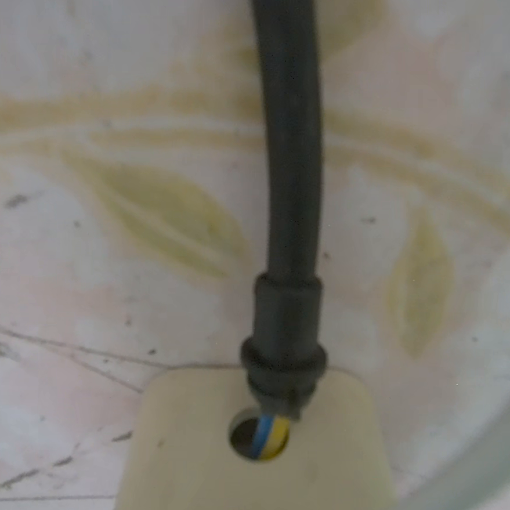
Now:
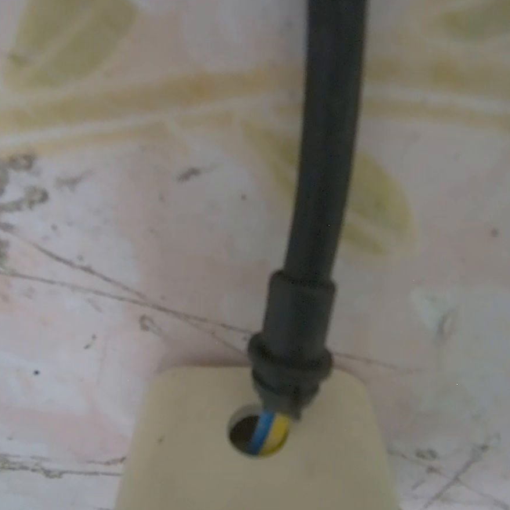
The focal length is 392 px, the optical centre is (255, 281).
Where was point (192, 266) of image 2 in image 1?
[39, 292]
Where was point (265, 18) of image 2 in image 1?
[64, 46]
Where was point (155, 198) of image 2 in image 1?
out of view
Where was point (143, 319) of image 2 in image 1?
out of view
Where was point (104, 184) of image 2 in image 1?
out of view
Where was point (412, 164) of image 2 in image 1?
[237, 192]
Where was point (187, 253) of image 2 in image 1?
[31, 279]
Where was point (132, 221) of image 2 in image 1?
out of view
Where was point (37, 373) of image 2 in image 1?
out of view
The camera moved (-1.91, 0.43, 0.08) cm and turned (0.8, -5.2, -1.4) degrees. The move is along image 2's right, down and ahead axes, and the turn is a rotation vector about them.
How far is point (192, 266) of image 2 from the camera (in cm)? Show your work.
In image 1: (39, 292)
Lens distortion: small
With the camera's turn undone = (39, 292) rotated by (-0.8, 5.2, 1.4) degrees = (83, 292)
Shift in x = 83 − 192 = -109 px
Pixels from centre = 83 − 255 = -172 px
Depth = (focal length × move right − pixels from centre × move ahead) / shift = (392 × (-1.91) − (-172) × 0.08) / (-109) = (-748.72 − (-13.76)) / (-109) = -734.96 / (-109) = 6.7 cm
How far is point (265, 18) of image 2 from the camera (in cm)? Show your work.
In image 1: (64, 46)
Lens distortion: small, but non-square pixels can throw off triangulation
Depth ≈ 4.8 cm
